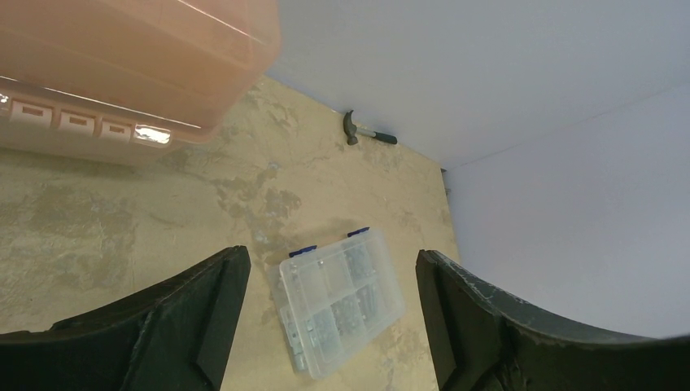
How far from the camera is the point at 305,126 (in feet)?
1.772

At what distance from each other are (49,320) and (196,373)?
238 mm

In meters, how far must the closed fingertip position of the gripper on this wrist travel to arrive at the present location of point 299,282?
0.256

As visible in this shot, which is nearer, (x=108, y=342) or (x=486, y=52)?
(x=108, y=342)

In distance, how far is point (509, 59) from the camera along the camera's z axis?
0.547 m

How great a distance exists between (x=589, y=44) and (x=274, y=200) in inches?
20.94

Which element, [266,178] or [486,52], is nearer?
[266,178]

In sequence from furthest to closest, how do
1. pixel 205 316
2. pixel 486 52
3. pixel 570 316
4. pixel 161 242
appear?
pixel 570 316 → pixel 486 52 → pixel 161 242 → pixel 205 316

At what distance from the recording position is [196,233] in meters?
0.357

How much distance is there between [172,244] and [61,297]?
0.304ft

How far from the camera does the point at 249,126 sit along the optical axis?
1.483 feet

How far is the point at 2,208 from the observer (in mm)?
250

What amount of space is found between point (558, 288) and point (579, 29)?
20.13 inches

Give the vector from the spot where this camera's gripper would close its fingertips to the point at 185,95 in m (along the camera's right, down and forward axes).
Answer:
(-0.098, -0.090, 0.074)

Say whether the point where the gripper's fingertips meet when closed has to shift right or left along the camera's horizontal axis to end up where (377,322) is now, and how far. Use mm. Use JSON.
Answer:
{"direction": "right", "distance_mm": 44}

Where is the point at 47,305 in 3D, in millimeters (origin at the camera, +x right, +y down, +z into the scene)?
(-223, 78, 254)

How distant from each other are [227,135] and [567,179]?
72.1 cm

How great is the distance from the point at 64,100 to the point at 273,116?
30.8 cm

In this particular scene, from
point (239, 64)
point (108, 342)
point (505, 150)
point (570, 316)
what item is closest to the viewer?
point (108, 342)

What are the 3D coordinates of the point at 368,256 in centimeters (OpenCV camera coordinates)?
(2.5, 8.3, 50.2)

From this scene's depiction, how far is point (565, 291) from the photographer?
2.401 feet

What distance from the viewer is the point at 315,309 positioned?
0.398m

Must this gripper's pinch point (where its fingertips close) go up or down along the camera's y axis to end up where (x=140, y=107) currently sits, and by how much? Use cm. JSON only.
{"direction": "up", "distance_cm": 8.3}

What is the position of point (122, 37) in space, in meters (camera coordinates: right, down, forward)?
(-0.113, -0.079, 0.171)

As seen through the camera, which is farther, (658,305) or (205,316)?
(658,305)

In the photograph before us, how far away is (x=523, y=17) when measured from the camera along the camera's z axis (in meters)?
0.466

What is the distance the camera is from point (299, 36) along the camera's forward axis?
450mm
